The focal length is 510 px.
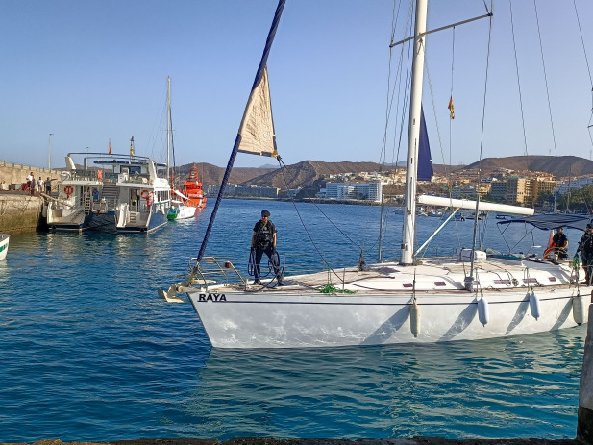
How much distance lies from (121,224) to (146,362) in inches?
1229

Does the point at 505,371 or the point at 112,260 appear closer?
the point at 505,371

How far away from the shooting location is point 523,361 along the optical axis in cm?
1267

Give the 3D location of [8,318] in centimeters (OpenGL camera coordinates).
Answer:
(-846, -282, -1484)

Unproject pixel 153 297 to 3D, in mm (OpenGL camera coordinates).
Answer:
(-5361, -2807, -19088)

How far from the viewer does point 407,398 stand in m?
10.2

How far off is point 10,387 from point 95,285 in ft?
37.0

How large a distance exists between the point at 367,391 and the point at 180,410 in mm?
3721

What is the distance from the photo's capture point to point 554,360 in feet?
42.4

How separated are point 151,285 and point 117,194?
24.9 m

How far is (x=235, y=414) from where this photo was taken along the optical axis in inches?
356

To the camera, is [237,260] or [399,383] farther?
[237,260]

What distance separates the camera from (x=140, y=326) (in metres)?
14.9

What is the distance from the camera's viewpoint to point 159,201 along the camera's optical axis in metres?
48.2

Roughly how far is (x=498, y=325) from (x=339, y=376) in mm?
4999

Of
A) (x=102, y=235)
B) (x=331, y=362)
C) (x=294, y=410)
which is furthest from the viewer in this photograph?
(x=102, y=235)

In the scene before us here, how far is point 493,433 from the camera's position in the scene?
29.0 ft

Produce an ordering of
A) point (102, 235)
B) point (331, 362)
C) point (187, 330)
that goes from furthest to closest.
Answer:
point (102, 235) > point (187, 330) > point (331, 362)

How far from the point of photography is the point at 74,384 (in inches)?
396

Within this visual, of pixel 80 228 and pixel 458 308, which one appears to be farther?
pixel 80 228

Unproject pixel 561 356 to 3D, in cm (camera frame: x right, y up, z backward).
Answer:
(673, -339, -1328)

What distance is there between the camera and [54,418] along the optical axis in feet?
27.9

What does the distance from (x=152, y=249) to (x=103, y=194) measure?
12.9m
